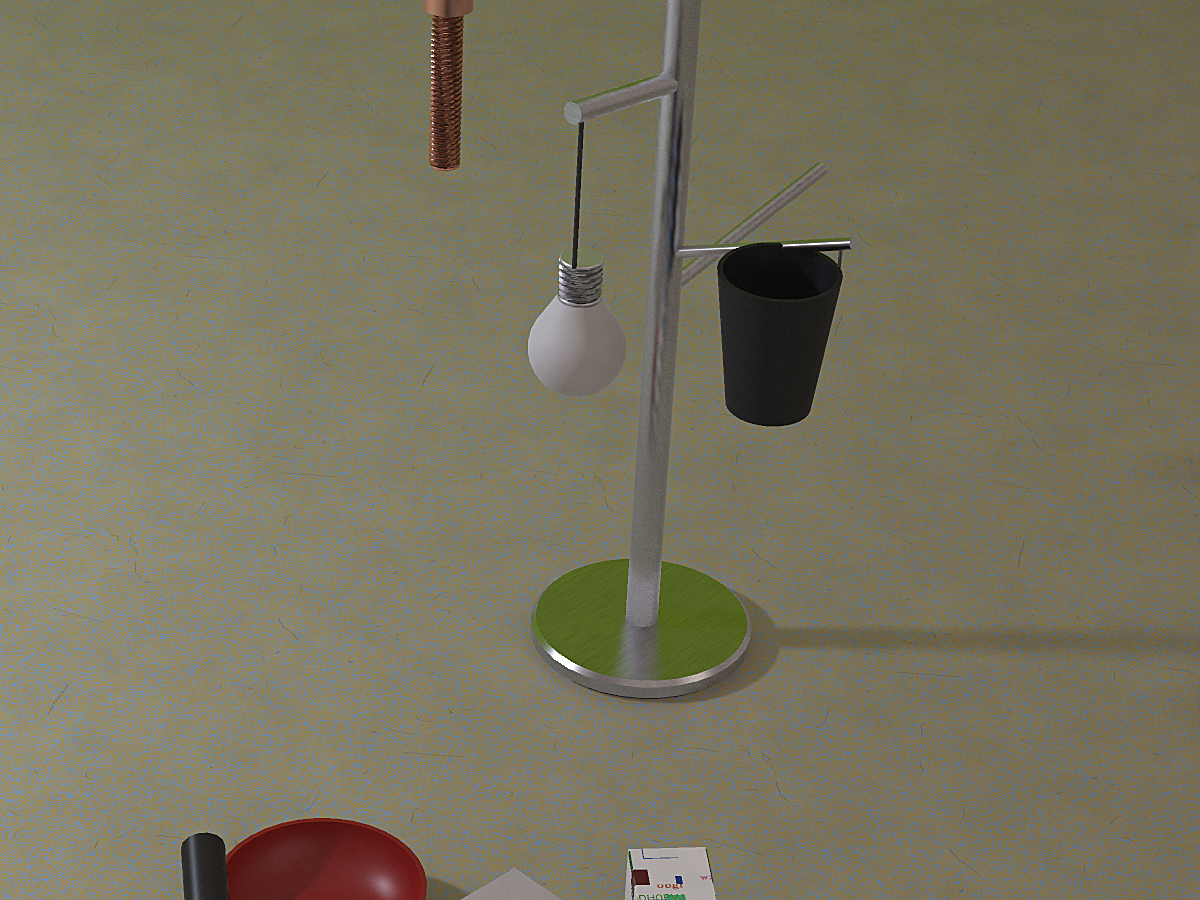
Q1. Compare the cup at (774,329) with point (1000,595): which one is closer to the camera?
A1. The cup at (774,329).

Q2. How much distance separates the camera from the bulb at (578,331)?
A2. 1.68 m.

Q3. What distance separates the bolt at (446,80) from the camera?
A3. 1.81 m.

